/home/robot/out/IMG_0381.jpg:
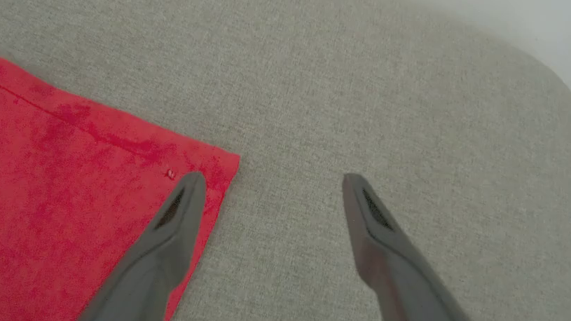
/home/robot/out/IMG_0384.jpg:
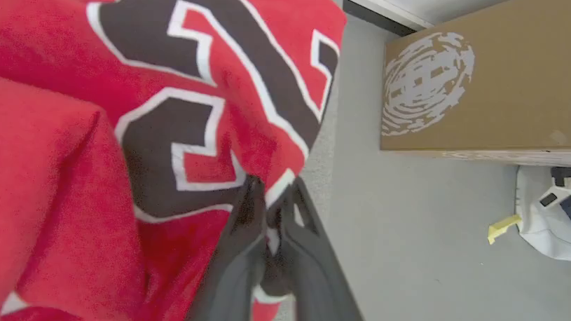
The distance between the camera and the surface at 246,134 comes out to 97 mm.
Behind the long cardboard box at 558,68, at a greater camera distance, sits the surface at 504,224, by 416 mm.
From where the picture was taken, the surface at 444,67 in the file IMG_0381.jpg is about 286 mm away.
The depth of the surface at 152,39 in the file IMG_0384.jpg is 87 mm.
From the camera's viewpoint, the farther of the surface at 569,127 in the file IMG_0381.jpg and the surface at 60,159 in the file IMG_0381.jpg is the surface at 569,127 in the file IMG_0381.jpg.
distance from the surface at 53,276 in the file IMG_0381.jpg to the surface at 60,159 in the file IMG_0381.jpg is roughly 62 mm
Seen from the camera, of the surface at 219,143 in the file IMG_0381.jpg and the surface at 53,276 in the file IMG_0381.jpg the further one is the surface at 219,143 in the file IMG_0381.jpg.
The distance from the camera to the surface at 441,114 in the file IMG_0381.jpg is 269 mm.
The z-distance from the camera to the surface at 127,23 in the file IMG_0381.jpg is 224 mm.
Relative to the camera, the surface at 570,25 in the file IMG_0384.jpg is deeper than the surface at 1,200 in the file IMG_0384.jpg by 369 mm.
